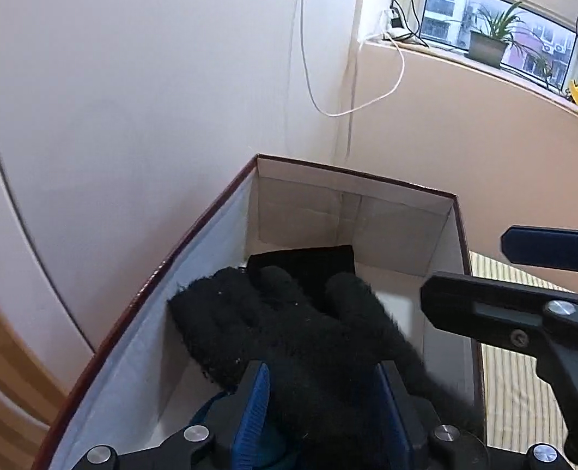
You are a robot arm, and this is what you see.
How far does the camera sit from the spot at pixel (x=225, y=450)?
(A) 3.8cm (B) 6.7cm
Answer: (B) 6.7cm
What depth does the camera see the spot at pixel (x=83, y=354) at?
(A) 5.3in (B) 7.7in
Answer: (B) 7.7in
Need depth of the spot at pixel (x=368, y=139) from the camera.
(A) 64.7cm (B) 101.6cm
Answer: (A) 64.7cm
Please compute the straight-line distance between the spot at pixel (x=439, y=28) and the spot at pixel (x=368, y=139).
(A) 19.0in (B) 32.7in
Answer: (B) 32.7in
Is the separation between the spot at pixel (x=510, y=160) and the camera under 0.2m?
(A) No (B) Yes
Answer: (A) No
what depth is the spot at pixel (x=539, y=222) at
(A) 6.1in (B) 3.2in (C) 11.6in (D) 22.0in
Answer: (D) 22.0in
